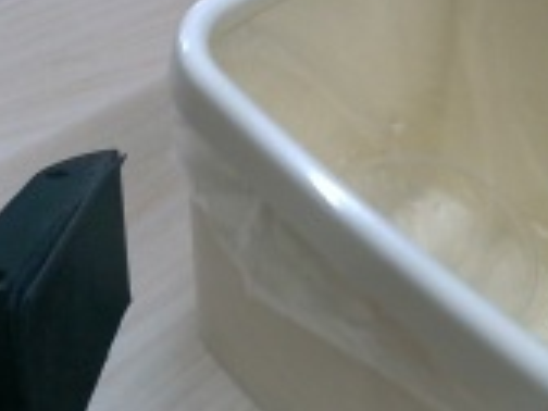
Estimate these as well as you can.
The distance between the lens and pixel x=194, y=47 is 18.1 cm.
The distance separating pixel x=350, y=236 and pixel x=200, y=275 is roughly 10.7 cm.
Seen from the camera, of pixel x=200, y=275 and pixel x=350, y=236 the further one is pixel x=200, y=275.
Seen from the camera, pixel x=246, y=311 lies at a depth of 23.9 cm.
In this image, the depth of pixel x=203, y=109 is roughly 17.8 cm.
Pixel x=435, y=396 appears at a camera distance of 17.5 cm.
